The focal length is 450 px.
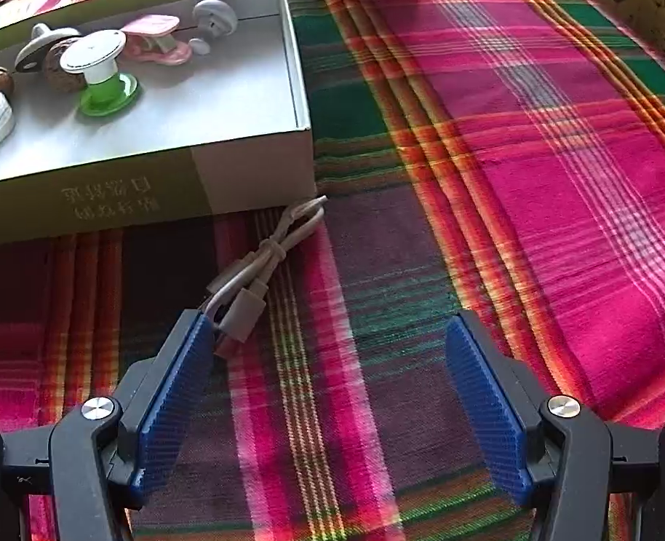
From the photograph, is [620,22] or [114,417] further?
[620,22]

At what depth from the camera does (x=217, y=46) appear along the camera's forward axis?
0.21 metres

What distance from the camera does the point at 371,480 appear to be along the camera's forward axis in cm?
11.5

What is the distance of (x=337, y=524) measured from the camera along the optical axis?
10.9 cm

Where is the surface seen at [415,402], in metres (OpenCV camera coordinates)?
(0.024, 0.039, 0.126)

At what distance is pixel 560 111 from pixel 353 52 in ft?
0.36

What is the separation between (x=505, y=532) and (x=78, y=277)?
16.4 centimetres

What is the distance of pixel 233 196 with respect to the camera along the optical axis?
0.15 meters

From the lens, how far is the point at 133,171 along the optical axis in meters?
0.13

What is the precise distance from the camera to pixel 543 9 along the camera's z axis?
246 millimetres

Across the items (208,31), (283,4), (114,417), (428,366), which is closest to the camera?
(114,417)

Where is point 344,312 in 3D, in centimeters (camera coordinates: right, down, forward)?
(0.4, 1.3, 14.1)

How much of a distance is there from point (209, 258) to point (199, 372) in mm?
58

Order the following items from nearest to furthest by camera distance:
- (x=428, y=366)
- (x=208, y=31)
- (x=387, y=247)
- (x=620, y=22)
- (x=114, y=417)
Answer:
(x=114, y=417) < (x=428, y=366) < (x=387, y=247) < (x=208, y=31) < (x=620, y=22)

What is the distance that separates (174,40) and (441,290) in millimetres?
181

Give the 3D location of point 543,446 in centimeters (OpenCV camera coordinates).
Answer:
(3.7, 3.3, 7.0)

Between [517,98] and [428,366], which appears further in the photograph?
[517,98]

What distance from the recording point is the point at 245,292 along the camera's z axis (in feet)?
0.45

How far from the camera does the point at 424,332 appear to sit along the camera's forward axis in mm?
137

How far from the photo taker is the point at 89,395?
0.12 meters

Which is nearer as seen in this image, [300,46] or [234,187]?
[234,187]

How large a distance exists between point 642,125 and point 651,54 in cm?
9.8

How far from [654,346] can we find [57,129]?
275mm
